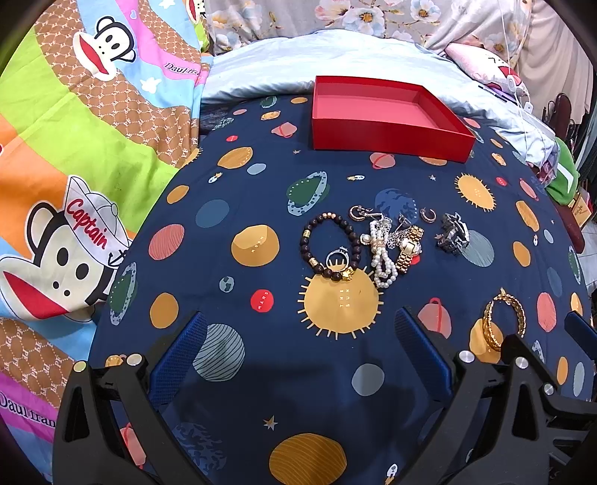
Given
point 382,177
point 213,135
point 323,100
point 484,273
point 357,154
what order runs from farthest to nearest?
point 323,100 → point 213,135 → point 357,154 → point 382,177 → point 484,273

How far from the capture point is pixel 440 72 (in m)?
0.570

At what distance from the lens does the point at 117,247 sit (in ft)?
0.839

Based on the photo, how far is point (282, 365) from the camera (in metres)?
0.151

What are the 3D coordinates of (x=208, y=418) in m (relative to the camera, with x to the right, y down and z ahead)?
(-0.068, 0.133, 0.126)

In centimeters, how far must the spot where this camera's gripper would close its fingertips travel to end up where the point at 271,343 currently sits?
5.6

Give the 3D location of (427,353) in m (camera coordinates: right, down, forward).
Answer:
(0.052, 0.045, 0.074)

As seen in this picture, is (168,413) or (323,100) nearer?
(168,413)

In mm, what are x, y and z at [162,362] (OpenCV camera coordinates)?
(-51, 45, 66)

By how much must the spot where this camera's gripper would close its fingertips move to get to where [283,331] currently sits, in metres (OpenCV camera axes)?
(-0.011, 0.034, 0.036)

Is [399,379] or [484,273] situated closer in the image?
[399,379]

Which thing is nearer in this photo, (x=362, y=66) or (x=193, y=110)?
(x=193, y=110)

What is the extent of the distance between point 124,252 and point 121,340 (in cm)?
15.0

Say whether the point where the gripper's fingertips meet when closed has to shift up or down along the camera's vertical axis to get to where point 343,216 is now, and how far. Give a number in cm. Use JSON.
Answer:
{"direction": "up", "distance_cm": 6.0}

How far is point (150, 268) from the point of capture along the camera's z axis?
0.207 m

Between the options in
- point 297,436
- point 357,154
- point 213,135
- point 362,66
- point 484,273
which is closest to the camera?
point 297,436

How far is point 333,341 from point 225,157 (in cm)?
28.2

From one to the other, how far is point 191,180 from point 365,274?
9.93 inches

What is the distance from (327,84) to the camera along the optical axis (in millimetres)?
401

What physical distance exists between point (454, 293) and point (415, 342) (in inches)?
4.81

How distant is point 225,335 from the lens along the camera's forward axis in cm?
16.6

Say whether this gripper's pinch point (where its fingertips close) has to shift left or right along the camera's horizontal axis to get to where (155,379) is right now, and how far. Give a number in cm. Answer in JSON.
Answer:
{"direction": "left", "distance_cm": 5.0}

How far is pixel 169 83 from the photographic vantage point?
0.404m

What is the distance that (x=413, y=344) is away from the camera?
3.42 inches

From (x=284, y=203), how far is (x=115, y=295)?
0.220m

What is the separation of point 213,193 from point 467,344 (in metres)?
0.312

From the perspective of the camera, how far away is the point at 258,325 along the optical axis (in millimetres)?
170
